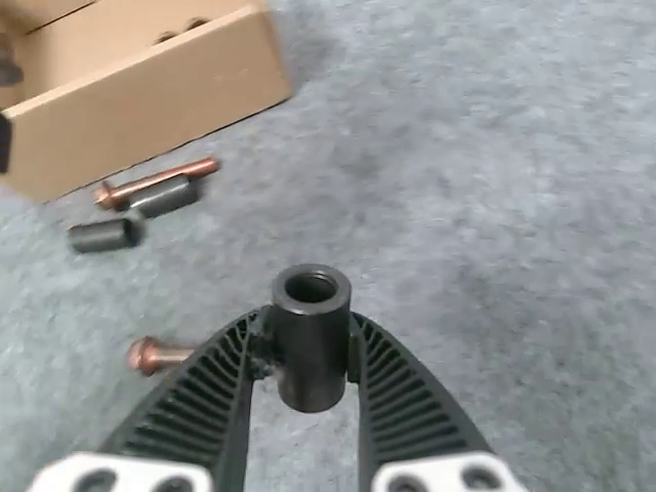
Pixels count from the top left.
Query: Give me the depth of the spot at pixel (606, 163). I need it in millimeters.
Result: 245 millimeters.
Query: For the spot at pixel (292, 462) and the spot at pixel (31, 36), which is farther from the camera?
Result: The spot at pixel (31, 36).
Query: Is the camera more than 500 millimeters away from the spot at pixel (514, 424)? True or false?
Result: False.
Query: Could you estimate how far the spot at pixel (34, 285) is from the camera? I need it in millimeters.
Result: 277 millimeters.
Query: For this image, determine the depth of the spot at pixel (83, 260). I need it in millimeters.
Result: 278 millimeters.
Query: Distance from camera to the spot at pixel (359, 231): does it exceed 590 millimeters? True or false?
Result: False.
